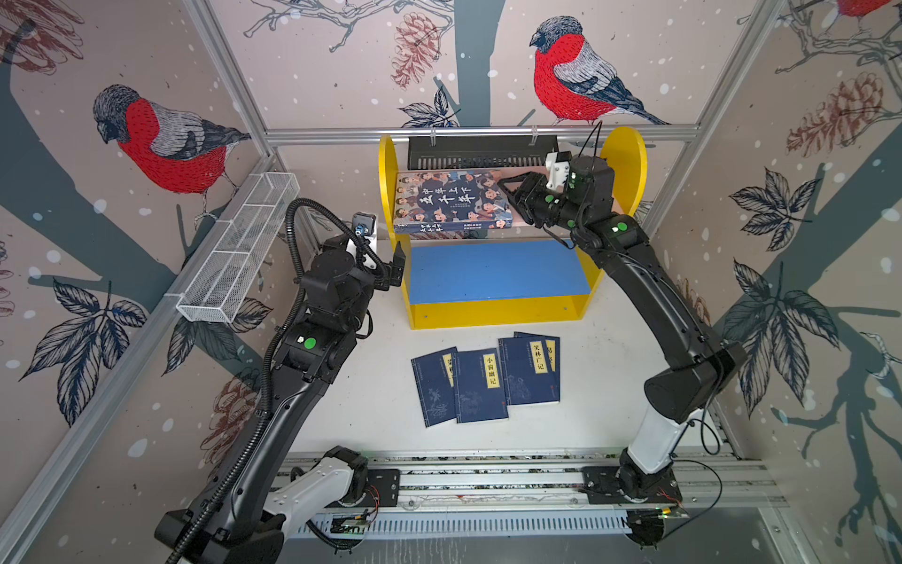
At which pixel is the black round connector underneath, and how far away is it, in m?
(651, 522), 0.726 m
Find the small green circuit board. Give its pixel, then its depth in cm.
(362, 525), 70.6 cm
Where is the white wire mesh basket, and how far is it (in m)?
(220, 288), 0.715 m
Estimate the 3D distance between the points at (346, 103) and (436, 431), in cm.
86.9
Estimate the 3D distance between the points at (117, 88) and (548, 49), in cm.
85.5
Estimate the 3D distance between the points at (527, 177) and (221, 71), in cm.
76.2
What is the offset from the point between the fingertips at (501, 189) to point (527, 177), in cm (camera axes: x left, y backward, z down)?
-3.9, 7.6, -0.3
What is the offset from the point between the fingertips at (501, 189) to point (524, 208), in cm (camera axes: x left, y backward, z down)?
-3.5, 7.7, 5.4
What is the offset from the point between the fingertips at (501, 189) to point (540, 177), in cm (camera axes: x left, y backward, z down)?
-5.9, 9.6, 0.3
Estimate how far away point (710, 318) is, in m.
0.93
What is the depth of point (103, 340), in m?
0.54
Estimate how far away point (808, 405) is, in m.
0.66
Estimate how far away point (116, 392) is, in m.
0.52
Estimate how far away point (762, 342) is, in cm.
75.7
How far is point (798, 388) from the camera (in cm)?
67.9
